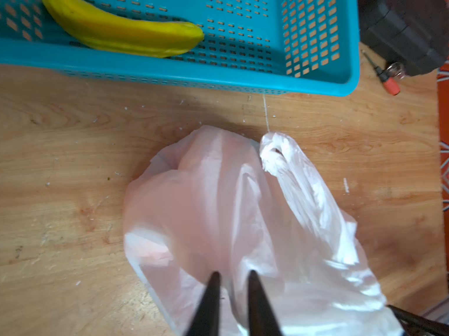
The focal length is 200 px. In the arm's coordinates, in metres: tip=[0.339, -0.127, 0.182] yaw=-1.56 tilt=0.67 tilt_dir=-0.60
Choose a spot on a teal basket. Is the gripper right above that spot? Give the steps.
Teal basket: at (160, 71)
Spot straight below the gripper: (230, 282)
Gap right in the picture ≈ -0.030 m
Gap up in the picture ≈ 0.119 m
Picture right, in the arm's axes = (cos(yaw), sin(yaw)) = (cos(-1.56), sin(-1.56)) = (0.011, -1.000)
Picture up, in the arm's axes = (-sin(yaw), cos(yaw)) = (1.000, 0.011)
Move = gap right * picture right + gap up * picture up = -0.030 * (0.011, -1.000) + 0.119 * (1.000, 0.011) = (0.119, 0.031) m
Goal = tip + move = (0.339, -0.127) + (0.119, 0.031) = (0.458, -0.096) m
Length of the move = sqrt(0.119^2 + 0.031^2) = 0.123 m
Lined up (within 0.02 m)? 0.123 >= 0.02, so no
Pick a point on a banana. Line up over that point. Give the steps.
Banana: at (123, 33)
Spot straight below the gripper: (230, 282)
Gap right in the picture ≈ -0.059 m
Gap up in the picture ≈ 0.184 m
Picture right, in the arm's axes = (cos(yaw), sin(yaw)) = (cos(-1.56), sin(-1.56)) = (0.011, -1.000)
Picture up, in the arm's axes = (-sin(yaw), cos(yaw)) = (1.000, 0.011)
Move = gap right * picture right + gap up * picture up = -0.059 * (0.011, -1.000) + 0.184 * (1.000, 0.011) = (0.183, 0.061) m
Goal = tip + move = (0.339, -0.127) + (0.183, 0.061) = (0.522, -0.066) m
Length of the move = sqrt(0.183^2 + 0.061^2) = 0.193 m
Lined up before the move (within 0.02 m)? 0.193 >= 0.02, so no
